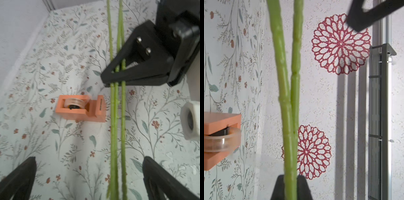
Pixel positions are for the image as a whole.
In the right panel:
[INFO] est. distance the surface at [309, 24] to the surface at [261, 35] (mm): 187
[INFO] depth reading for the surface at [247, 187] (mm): 442
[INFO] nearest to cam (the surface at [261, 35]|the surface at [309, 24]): surface at [261, 35]
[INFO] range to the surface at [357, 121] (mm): 570
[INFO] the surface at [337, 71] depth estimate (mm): 579
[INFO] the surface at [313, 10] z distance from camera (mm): 585
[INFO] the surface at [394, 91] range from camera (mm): 565
